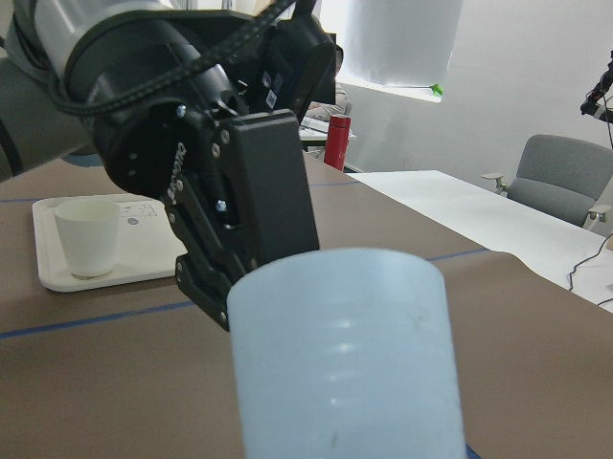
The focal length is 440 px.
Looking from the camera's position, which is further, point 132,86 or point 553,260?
point 553,260

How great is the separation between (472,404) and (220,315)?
31.8 cm

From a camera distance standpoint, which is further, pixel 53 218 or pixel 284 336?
pixel 53 218

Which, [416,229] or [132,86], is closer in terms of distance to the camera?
[132,86]

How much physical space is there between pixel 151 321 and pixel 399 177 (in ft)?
4.209

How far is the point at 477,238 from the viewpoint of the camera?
115.3 centimetres

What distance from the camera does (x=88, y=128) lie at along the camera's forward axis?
0.225 metres

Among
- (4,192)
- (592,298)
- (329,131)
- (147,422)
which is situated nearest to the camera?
(147,422)

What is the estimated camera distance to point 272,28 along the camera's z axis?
0.247m

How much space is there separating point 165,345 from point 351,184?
735 mm

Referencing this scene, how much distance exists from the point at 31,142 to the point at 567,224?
4.740 ft

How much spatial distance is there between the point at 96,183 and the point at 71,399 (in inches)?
23.63

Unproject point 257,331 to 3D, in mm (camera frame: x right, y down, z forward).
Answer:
(-16, 33, 142)

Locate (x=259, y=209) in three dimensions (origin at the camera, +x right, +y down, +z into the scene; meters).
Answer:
(-0.019, -0.007, 0.176)

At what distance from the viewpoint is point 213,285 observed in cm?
23.4

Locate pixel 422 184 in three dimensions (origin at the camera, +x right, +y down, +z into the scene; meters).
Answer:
(0.410, -0.157, 1.577)

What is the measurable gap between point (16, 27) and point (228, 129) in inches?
8.40

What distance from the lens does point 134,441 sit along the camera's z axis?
0.353 m

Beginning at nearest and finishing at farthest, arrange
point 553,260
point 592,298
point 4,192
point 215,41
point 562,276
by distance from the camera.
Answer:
point 215,41 → point 4,192 → point 592,298 → point 562,276 → point 553,260

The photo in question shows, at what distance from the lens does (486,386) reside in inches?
18.27

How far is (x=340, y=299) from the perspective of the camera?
0.134 meters

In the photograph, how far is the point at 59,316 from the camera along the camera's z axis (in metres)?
0.486

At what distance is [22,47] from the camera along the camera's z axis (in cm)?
29.1
